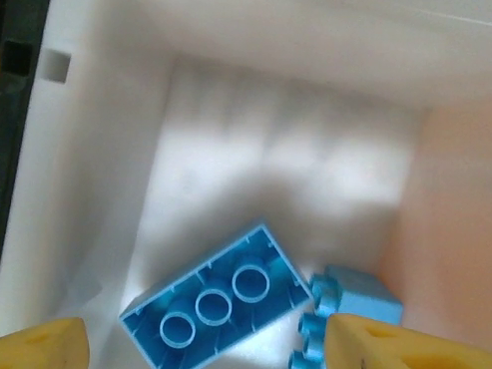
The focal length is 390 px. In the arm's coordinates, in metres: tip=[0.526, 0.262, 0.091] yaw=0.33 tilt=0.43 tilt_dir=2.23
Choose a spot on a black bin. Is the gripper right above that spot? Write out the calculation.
Black bin: at (15, 146)
Going straight down, the gripper lands at: (223, 281)
Error right in the picture ~ -0.041 m
Error up in the picture ~ 0.045 m
Picture right, in the arm's axes = (cos(yaw), sin(yaw)) = (cos(0.33), sin(0.33)) = (0.946, 0.324)
Picture up, in the arm's axes = (-sin(yaw), cos(yaw)) = (-0.324, 0.946)
Move = error right * picture right + error up * picture up = -0.041 * (0.946, 0.324) + 0.045 * (-0.324, 0.946) = (-0.053, 0.029) m
Target = tip + move = (0.526, 0.262) + (-0.053, 0.029) = (0.473, 0.291) m
Distance to move = sqrt((-0.053)**2 + 0.029**2) = 0.060 m
Lined up (within 0.02 m)? 0.060 >= 0.02, so no
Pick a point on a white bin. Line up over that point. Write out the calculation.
White bin: at (278, 37)
Going straight down, the gripper lands at: (223, 281)
Error right in the picture ~ 0.019 m
Error up in the picture ~ 0.076 m
Picture right, in the arm's axes = (cos(yaw), sin(yaw)) = (cos(0.33), sin(0.33)) = (0.946, 0.324)
Picture up, in the arm's axes = (-sin(yaw), cos(yaw)) = (-0.324, 0.946)
Move = error right * picture right + error up * picture up = 0.019 * (0.946, 0.324) + 0.076 * (-0.324, 0.946) = (-0.007, 0.078) m
Target = tip + move = (0.526, 0.262) + (-0.007, 0.078) = (0.519, 0.340) m
Distance to move = sqrt((-0.007)**2 + 0.078**2) = 0.078 m
Lined up to begin with (within 0.02 m)? 0.078 >= 0.02, so no
